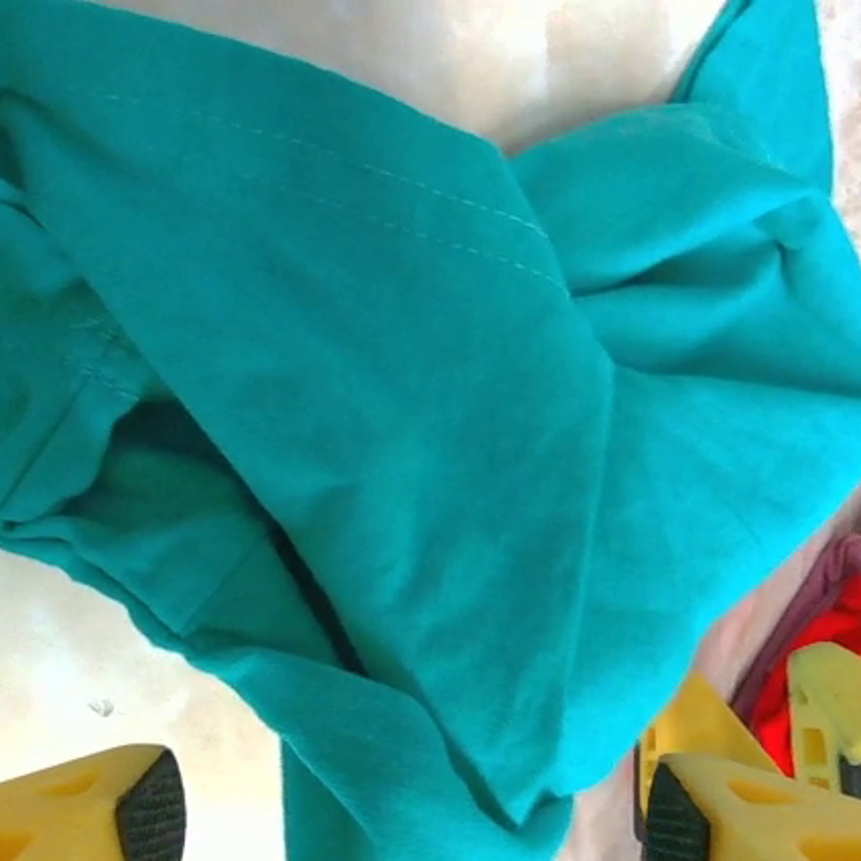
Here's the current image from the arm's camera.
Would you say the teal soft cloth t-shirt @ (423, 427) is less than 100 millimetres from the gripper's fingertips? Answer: yes
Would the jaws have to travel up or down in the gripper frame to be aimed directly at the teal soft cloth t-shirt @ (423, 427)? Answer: up
